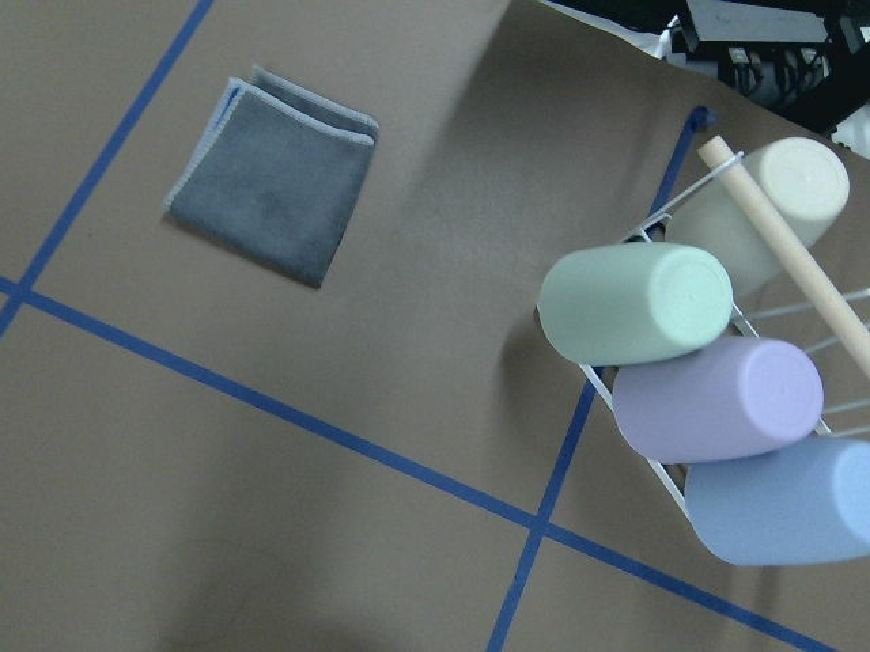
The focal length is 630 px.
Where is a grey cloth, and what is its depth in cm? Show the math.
Location: (269, 184)
Endpoints: (240, 249), (315, 95)
Span in the image = sqrt((315 - 240)**2 + (249 - 95)**2) = 171 px
Real span ~ 13.4 cm
Distance from the camera = focal length * real span / span in the image = 630 * 13.4 / 171 = 49.4 cm
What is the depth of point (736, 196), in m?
0.363
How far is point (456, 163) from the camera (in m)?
0.498
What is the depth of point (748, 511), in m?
0.363
